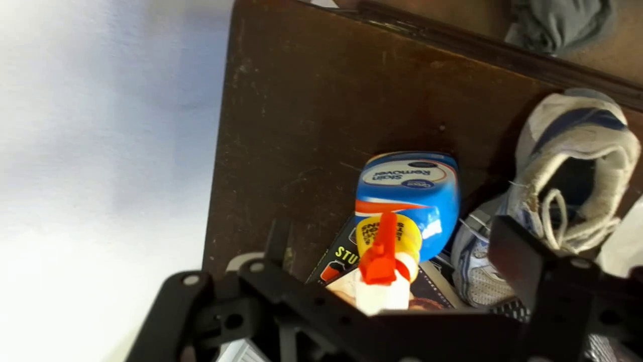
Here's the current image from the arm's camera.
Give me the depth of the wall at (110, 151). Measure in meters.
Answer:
0.738 m
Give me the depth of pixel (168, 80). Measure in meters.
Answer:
0.814 m
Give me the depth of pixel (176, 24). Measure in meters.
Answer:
0.770 m
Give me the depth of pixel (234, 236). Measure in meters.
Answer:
0.637 m
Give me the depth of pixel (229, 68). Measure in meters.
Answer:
0.499 m
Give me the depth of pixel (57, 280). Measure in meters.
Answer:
0.742 m
